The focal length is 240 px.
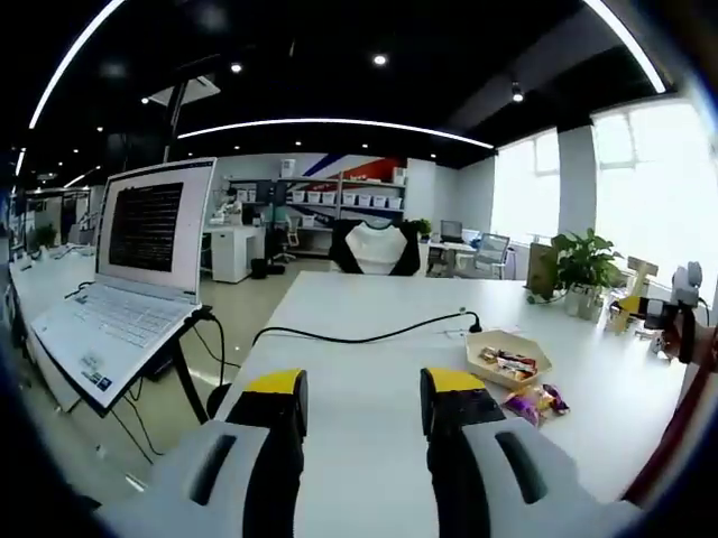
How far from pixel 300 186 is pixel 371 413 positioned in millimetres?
5213

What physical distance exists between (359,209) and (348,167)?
1039mm

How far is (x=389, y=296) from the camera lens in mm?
821

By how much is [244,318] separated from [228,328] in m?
0.242

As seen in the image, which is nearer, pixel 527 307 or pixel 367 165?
pixel 527 307

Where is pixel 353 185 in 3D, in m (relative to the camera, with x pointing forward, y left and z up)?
(4.867, 0.258, 1.735)

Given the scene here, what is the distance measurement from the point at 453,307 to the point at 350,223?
27.16 inches

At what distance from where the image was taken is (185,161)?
293 millimetres

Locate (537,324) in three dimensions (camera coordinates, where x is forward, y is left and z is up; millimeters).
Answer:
(603, -561, -190)

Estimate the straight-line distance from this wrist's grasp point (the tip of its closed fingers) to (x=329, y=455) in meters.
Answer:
0.198

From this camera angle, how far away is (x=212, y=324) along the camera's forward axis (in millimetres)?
1820

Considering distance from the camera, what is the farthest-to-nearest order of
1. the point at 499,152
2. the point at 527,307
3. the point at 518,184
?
the point at 499,152, the point at 518,184, the point at 527,307

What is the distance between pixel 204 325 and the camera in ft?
5.803

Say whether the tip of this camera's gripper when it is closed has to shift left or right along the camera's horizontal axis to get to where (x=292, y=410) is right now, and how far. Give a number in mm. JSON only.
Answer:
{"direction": "left", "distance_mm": 25}

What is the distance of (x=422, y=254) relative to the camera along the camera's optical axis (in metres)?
2.885

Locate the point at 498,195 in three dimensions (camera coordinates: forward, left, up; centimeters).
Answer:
(359.7, -236.3, 125.8)

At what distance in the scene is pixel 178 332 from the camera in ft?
0.789

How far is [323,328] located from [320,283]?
0.396m

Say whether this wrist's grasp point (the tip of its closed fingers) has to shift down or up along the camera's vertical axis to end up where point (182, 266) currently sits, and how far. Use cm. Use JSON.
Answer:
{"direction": "up", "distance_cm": 5.0}

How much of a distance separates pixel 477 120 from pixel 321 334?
149.95 inches

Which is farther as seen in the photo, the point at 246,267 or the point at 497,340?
the point at 246,267

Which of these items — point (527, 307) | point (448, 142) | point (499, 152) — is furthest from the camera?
point (448, 142)

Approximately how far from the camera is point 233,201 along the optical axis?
404.9cm

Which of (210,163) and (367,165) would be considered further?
(367,165)

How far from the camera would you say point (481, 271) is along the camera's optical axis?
2601 millimetres

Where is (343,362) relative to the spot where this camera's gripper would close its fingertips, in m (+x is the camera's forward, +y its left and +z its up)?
(0.291, 0.039, -0.130)

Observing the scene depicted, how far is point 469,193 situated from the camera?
4.586 metres
